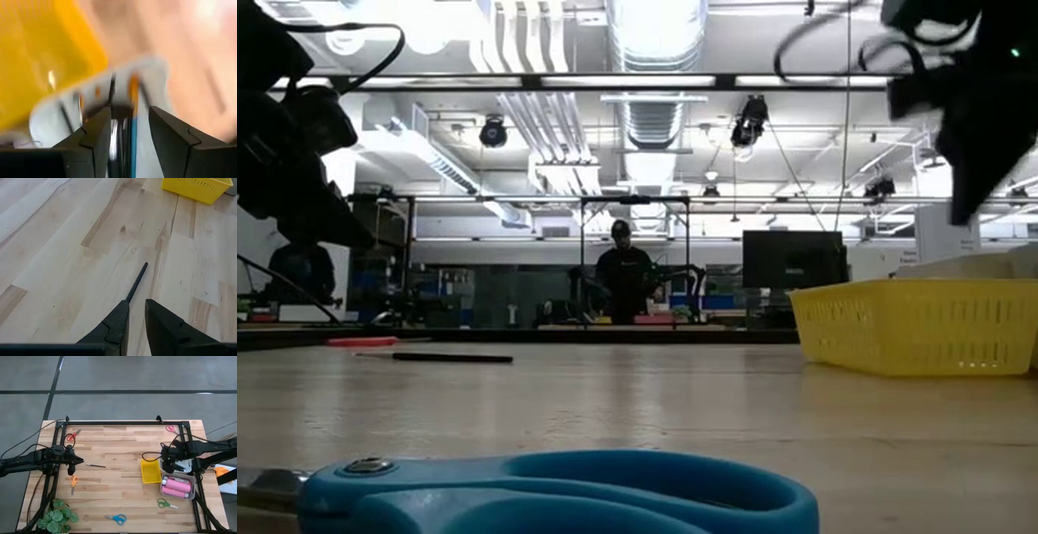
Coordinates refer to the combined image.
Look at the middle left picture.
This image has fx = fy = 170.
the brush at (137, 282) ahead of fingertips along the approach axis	0.121m
